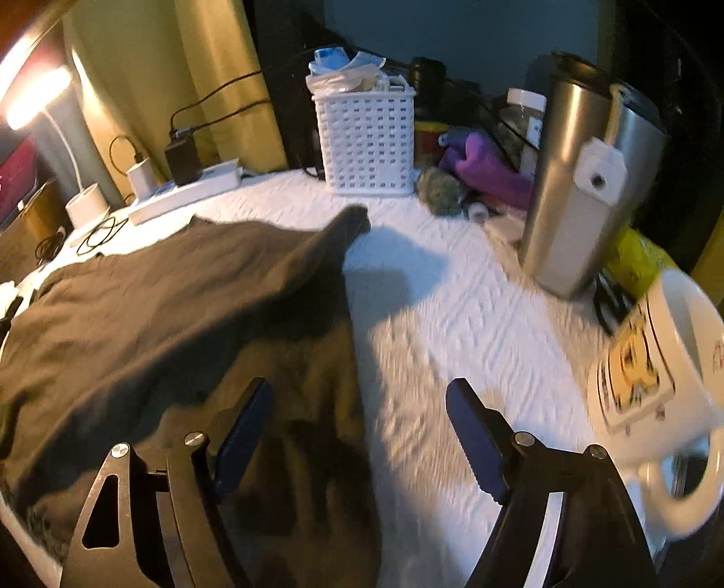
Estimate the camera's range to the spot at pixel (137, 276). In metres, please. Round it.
0.20 m

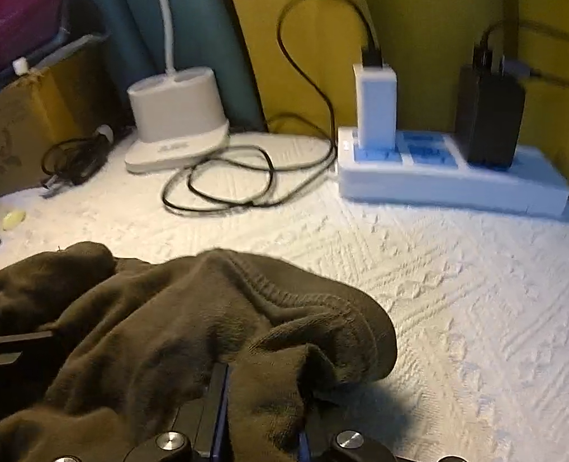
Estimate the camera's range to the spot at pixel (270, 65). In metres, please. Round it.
0.30 m

